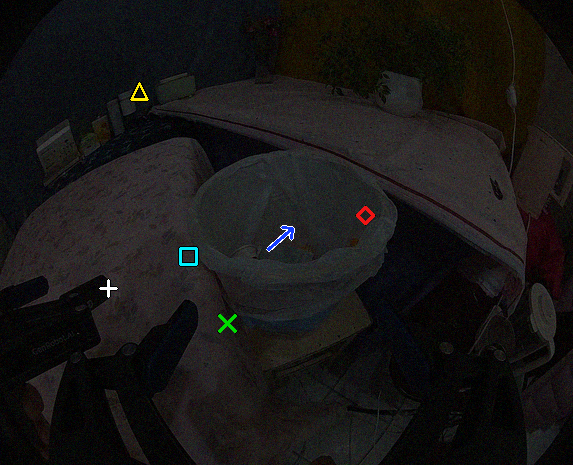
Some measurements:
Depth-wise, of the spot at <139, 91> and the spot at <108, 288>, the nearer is the spot at <108, 288>.
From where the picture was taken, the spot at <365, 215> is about 31cm away.
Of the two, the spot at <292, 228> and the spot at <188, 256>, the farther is the spot at <292, 228>.
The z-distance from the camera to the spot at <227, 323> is 19cm.
